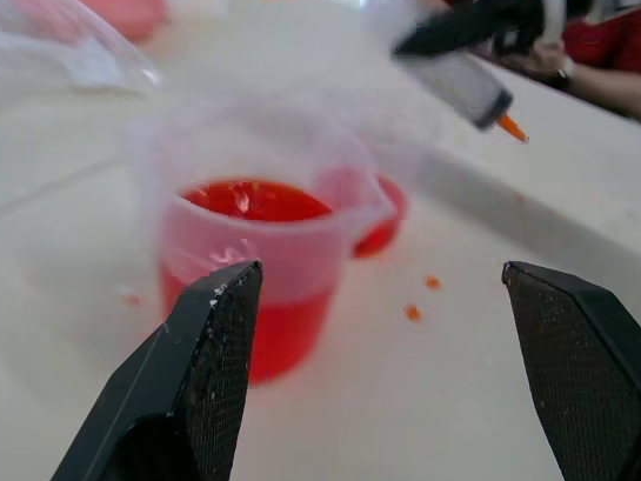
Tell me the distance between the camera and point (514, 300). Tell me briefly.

The camera's distance to point (514, 300) comes out to 96 mm.

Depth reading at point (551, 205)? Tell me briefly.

Point (551, 205) sits 398 mm from the camera.

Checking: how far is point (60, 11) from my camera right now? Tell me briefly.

Along the camera's viewing axis, point (60, 11) is 378 mm out.

